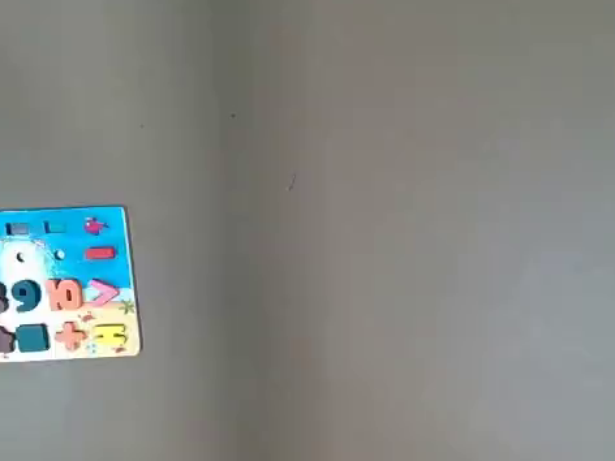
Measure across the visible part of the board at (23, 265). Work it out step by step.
Physical span: about 17.9 cm
Edge pixels: (21, 209), (28, 359)
Apparent span = sqrt((28 - 21)^2 + (359 - 209)^2) = 150 px
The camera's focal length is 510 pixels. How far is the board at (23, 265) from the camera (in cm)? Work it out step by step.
Depth = focal length * physical span / apparent span = 510 * 17.9 / 150 = 60.9 cm
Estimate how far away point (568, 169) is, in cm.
58.0
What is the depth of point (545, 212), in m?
0.588
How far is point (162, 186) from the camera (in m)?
0.579
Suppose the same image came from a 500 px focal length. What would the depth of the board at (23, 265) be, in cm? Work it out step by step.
Depth = focal length * physical span / apparent span = 500 * 17.9 / 150 = 59.7 cm
